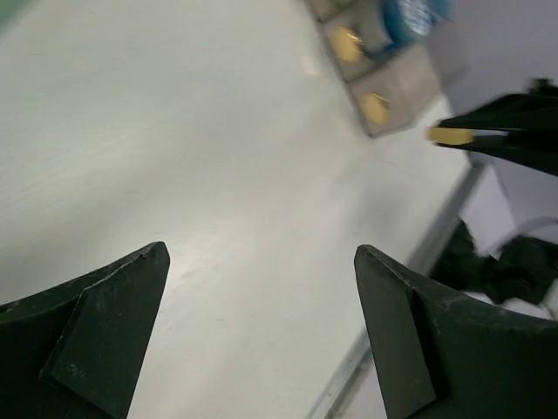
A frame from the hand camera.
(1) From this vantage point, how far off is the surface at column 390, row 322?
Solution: Approximately 4.2 inches.
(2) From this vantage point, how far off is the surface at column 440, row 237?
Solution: Approximately 20.5 inches.
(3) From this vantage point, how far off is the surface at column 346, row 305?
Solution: Approximately 15.6 inches.
